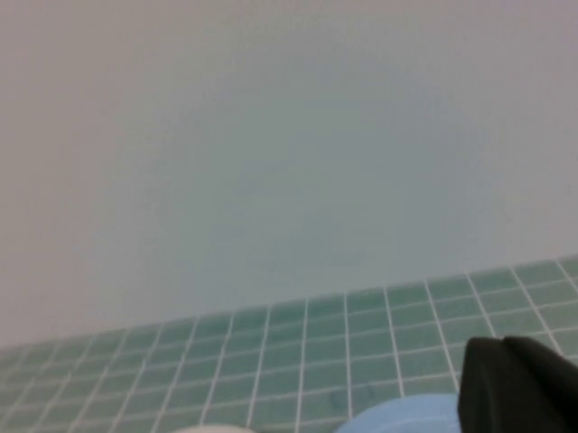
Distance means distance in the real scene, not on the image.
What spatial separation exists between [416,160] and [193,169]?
0.232m

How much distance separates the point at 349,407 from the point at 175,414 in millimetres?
169

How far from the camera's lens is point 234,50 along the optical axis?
52.0 centimetres

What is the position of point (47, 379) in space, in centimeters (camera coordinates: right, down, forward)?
(-26.8, 17.9, 62.9)

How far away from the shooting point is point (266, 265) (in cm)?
62.6

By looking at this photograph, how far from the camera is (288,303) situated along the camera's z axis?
64.5 centimetres

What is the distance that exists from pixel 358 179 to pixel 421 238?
0.327 feet

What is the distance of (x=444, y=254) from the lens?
60.6 cm

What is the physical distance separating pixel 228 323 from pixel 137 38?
32.5cm

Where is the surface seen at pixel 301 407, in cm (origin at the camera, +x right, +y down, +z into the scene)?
(1.8, 16.8, 49.8)

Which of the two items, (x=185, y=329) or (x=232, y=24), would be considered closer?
(x=232, y=24)

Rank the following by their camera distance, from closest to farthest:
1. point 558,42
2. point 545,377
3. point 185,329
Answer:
point 545,377
point 558,42
point 185,329

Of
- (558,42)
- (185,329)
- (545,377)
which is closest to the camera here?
(545,377)

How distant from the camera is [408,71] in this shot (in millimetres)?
515

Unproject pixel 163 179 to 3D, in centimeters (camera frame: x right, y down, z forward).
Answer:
(-12.7, -4.7, 58.8)

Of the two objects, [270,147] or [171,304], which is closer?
[270,147]

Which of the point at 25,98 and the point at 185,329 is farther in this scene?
the point at 185,329

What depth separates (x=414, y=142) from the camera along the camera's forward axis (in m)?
0.546

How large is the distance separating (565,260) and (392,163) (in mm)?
221

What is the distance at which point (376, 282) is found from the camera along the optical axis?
2.063ft

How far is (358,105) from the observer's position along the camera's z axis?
0.533m

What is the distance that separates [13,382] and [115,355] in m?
0.121

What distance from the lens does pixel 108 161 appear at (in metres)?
0.584
